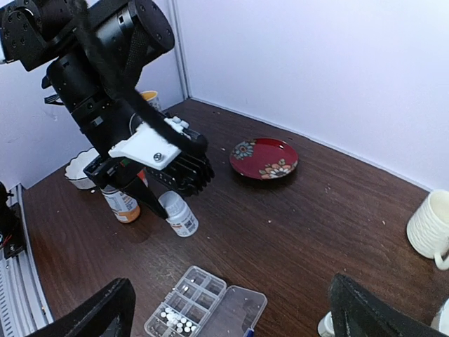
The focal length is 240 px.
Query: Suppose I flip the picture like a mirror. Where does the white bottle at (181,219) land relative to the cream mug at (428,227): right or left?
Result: right
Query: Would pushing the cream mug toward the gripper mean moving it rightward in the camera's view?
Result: no
